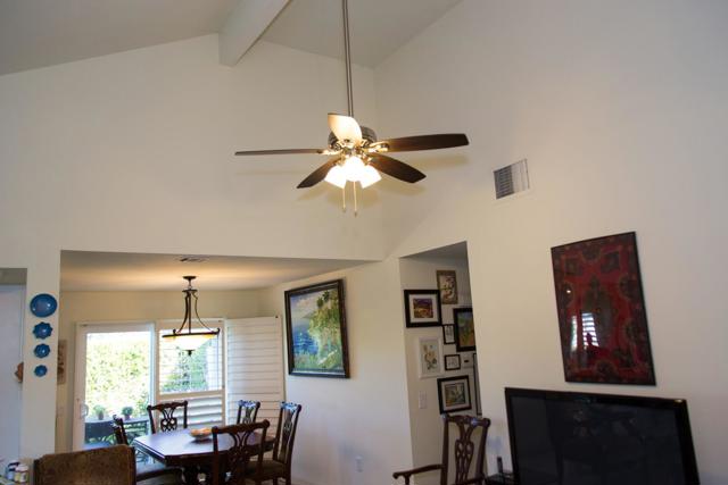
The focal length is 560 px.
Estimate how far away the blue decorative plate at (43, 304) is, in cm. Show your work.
Endpoints: (29, 305), (57, 305)
Real size ≈ 19.1 cm
Size in pixels = 57 - 29 = 28 px
Distance from the camera = focal length * real size / size in pixels = 560 * 19.1 / 28 = 382.0 cm
